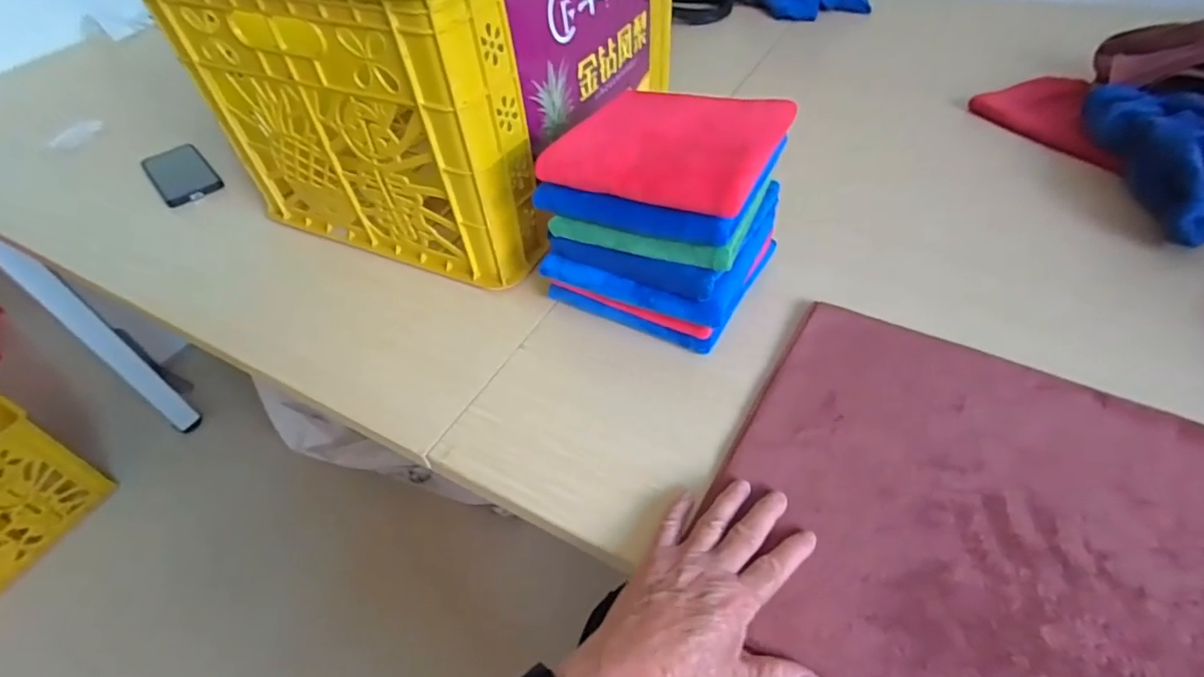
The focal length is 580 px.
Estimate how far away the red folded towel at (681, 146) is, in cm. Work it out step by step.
Edge pixels: (546, 147), (768, 161)
Actual size parallel to the image plane ≈ 18.3 cm
Size in pixels = √((768 - 546)² + (161 - 147)²) = 222 px
Distance from the camera = focal length × actual size / size in pixels = 580 × 18.3 / 222 = 47.8 cm
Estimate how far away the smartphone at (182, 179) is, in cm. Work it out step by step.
Edge pixels: (155, 189), (209, 163)
Actual size parallel to the image plane ≈ 8.5 cm
Size in pixels = √((209 - 155)² + (189 - 163)²) = 60 px
Distance from the camera = focal length × actual size / size in pixels = 580 × 8.5 / 60 = 82.2 cm
